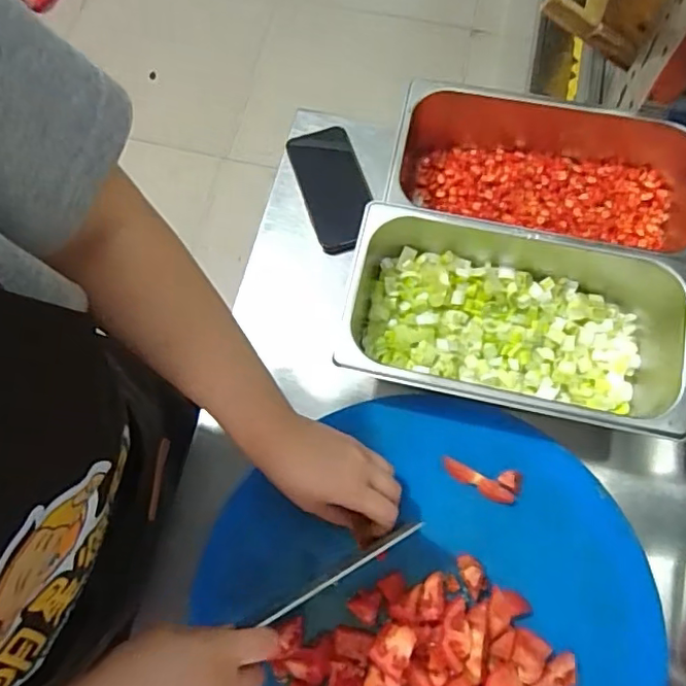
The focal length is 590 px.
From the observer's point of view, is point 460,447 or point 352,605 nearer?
point 352,605

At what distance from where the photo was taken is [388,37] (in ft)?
6.31

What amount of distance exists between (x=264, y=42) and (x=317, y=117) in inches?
67.50

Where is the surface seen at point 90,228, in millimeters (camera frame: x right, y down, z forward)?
(-152, -69, 357)

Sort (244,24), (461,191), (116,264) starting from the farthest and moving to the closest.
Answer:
(244,24) > (461,191) > (116,264)

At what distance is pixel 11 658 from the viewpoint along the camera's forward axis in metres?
0.34

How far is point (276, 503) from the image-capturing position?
1.871 ft

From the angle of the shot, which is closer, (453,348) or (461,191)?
(453,348)

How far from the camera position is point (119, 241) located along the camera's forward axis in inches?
14.46

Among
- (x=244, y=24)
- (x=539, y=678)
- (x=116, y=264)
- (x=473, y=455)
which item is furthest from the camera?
(x=244, y=24)

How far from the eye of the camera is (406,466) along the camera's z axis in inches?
22.04

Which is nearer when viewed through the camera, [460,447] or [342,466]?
[342,466]

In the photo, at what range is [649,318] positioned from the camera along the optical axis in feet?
2.05

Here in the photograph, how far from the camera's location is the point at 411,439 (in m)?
0.57

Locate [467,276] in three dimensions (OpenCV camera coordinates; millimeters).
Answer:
(131, -70, 618)

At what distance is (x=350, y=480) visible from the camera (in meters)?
0.48

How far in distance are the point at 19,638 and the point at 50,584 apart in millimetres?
32

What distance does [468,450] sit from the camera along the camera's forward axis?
0.56 m

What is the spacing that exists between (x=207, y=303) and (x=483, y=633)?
354 millimetres

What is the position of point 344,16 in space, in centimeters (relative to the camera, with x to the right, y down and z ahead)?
(0.7, -107.0, 194.2)

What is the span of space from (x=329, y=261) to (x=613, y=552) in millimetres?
415

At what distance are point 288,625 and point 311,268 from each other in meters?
0.37

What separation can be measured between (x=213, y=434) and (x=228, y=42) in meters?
2.01
